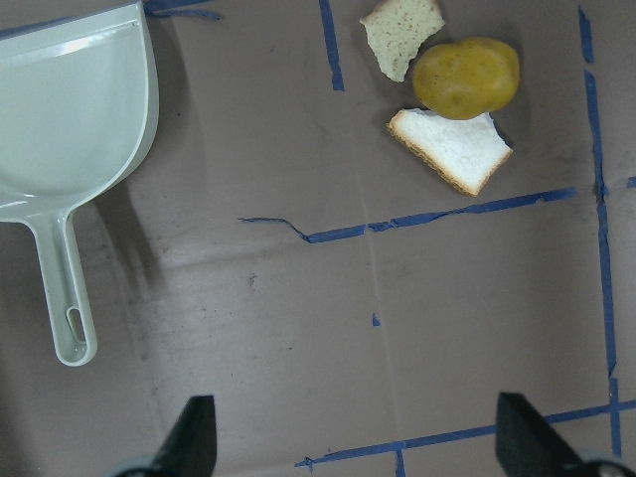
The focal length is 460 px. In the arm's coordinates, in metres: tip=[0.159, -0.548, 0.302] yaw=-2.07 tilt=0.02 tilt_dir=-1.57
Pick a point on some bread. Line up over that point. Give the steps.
Bread: pixel (451, 149)
Going straight down, the gripper lands at: (328, 264)
Error right in the image ~ 0.117 m
Error up in the image ~ 0.111 m
Image right, in the arm's axes = (cos(yaw), sin(yaw)) = (cos(-2.07), sin(-2.07)) = (-0.479, -0.878)
Image up, in the arm's axes = (-sin(yaw), cos(yaw)) = (0.878, -0.479)
Move = error right * image right + error up * image up = 0.117 * (-0.479, -0.878) + 0.111 * (0.878, -0.479) = (0.041, -0.156) m
Target = tip + move = (0.159, -0.548) + (0.041, -0.156) = (0.200, -0.704) m
Distance to move = sqrt(0.041**2 + (-0.156)**2) = 0.161 m
Lined up before the move (within 0.02 m)? 0.161 >= 0.02, so no
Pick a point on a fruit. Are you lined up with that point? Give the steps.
Fruit: pixel (467, 75)
Going straight down, the gripper lands at: (328, 264)
Error right in the image ~ 0.116 m
Error up in the image ~ 0.167 m
Image right, in the arm's axes = (cos(yaw), sin(yaw)) = (cos(-2.07), sin(-2.07)) = (-0.479, -0.878)
Image up, in the arm's axes = (-sin(yaw), cos(yaw)) = (0.878, -0.479)
Move = error right * image right + error up * image up = 0.116 * (-0.479, -0.878) + 0.167 * (0.878, -0.479) = (0.091, -0.182) m
Target = tip + move = (0.159, -0.548) + (0.091, -0.182) = (0.250, -0.730) m
Distance to move = sqrt(0.091**2 + (-0.182)**2) = 0.203 m
Lined up (within 0.02 m)? 0.203 >= 0.02, so no
